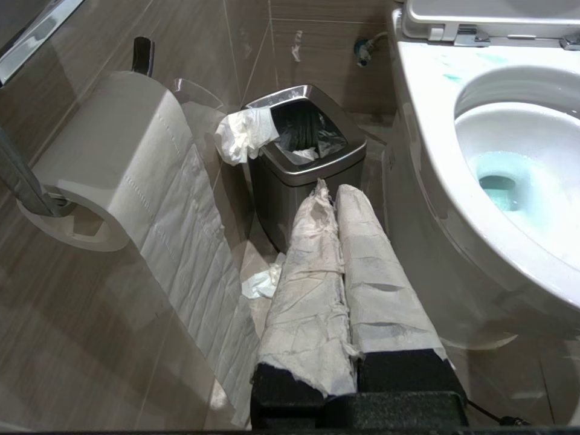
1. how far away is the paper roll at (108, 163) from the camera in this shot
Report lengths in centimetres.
approximately 21.9 centimeters
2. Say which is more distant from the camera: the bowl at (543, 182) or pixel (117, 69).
the bowl at (543, 182)
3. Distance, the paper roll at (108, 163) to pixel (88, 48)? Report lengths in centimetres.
approximately 15.4 centimeters
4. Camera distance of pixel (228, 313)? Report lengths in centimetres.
approximately 42.9 centimeters
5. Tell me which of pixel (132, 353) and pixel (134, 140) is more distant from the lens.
pixel (132, 353)
